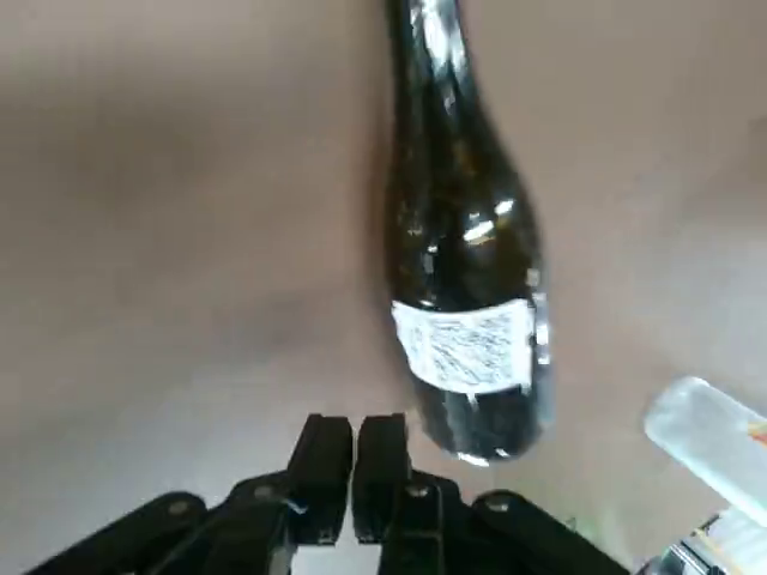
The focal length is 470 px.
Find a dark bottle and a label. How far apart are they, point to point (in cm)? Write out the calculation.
Dark bottle: pixel (470, 234), depth ~ 20.9 cm
Label: pixel (467, 347), depth ~ 22.3 cm
Difference in the image plane ~ 5.3 cm
Depth difference = 22.3 - 20.9 = 1.4 cm
Straight-line distance = sqrt(difference in the image plane**2 + depth difference**2) = sqrt(5.3**2 + 1.4**2) = 5.5 cm
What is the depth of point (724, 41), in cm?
31.4
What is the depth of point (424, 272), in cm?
21.5
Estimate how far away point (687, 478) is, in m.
0.660
